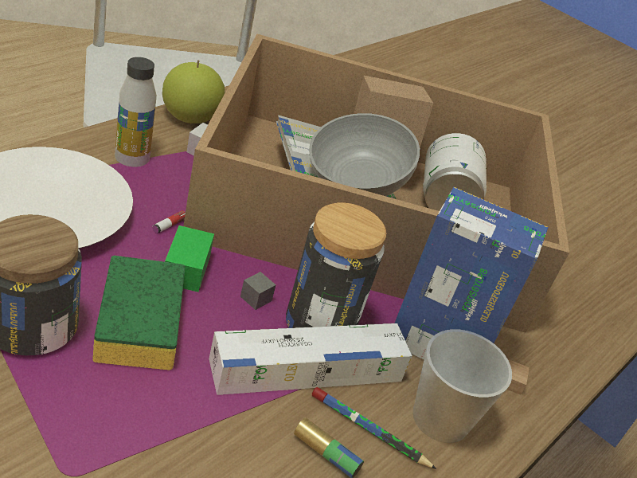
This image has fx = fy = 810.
For my depth test, please say which of the battery near (x=169, y=221) and the jar near (x=337, y=267) is the farther object.
=> battery
Work out how far the cube near (x=257, y=290) is from the camera's viewpoint. Give it in m. Number only.
=> 0.829
Guess how far the bottle near (x=136, y=114) is from the lens. Give it in m. Number only.
=> 0.938
From this vantage point, how far off is the point at (x=457, y=38) (m)? Number only.
=> 1.515
Along the viewing direction, how far away is the point at (x=72, y=178) (m)? Number only.
=> 0.929
Give me the depth of the point at (x=129, y=336). Give it in m. Number only.
=> 0.728
Tell me if the point at (x=233, y=168) is beyond 2 metres from the camera. True or false?
=> false
